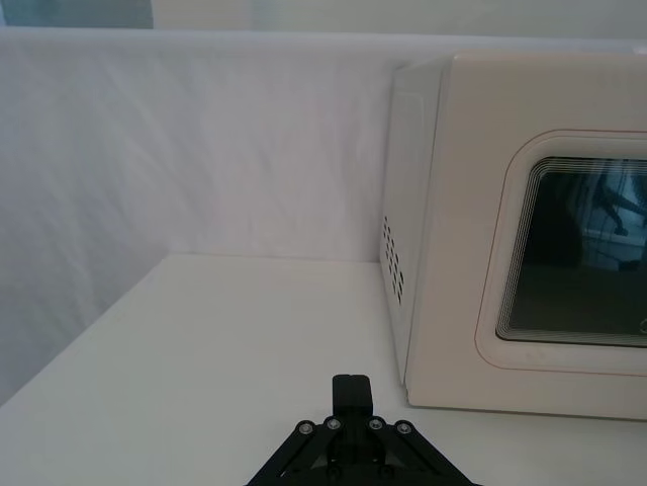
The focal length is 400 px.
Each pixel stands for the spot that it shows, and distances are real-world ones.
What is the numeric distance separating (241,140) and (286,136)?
2.32 inches

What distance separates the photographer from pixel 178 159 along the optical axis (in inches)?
20.65

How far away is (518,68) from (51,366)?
410 mm

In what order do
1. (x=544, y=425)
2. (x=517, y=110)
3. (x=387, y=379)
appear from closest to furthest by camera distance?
1. (x=517, y=110)
2. (x=544, y=425)
3. (x=387, y=379)

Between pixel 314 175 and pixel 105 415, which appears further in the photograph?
pixel 314 175

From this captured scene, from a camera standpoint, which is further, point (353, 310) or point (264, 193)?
point (264, 193)

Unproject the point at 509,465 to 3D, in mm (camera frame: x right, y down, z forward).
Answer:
(121, 148, 264)

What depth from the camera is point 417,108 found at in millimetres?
288

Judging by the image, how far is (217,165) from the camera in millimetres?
528

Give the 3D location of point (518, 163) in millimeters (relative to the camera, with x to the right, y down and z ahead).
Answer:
(105, -44, 219)

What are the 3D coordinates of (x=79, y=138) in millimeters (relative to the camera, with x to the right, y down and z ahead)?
(-322, -136, 515)

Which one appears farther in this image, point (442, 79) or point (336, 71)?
point (336, 71)

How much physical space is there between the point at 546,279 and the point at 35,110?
60.0 centimetres

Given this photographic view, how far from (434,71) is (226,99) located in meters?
0.334

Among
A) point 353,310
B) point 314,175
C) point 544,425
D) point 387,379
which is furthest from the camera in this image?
point 314,175

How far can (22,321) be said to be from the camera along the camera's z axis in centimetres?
62.5

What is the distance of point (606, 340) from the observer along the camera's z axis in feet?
0.878

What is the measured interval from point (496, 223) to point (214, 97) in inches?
15.42

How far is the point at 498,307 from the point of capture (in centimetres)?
25.4

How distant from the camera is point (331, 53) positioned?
18.48 inches

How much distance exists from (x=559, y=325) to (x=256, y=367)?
24.5 cm

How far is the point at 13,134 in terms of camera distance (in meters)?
0.516

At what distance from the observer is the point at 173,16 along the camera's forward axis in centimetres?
58.8
